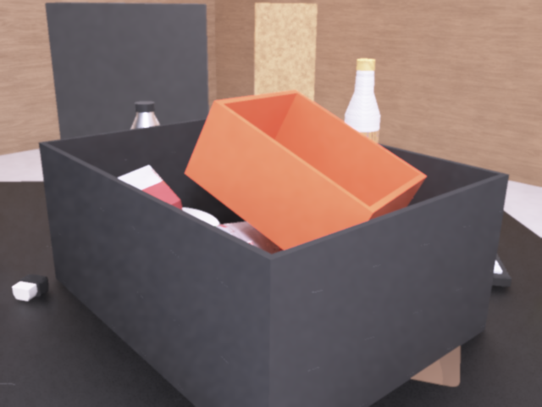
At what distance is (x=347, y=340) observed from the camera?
0.44 metres

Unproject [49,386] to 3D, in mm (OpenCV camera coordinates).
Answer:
(-196, 161, 505)

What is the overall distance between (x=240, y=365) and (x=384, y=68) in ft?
11.08

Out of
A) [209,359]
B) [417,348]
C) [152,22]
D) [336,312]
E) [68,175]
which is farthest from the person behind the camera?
[152,22]

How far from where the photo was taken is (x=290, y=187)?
1.519 ft

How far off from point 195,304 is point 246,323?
0.07 metres

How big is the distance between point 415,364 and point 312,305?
175 millimetres

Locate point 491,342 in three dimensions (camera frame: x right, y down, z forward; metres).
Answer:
(0.224, 0.140, 0.579)

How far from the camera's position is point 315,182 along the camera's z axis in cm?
45.1

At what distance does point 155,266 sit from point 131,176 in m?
0.20

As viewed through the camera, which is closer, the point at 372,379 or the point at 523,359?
the point at 372,379

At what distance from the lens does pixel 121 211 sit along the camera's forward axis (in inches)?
20.19

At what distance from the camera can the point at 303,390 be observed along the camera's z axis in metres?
0.42

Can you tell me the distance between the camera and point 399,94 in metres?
3.54

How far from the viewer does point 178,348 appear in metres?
0.48

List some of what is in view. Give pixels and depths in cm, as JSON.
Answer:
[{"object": "plug", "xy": [30, 287], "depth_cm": 64.2}]

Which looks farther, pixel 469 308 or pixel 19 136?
pixel 19 136

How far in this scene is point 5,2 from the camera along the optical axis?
336.9cm
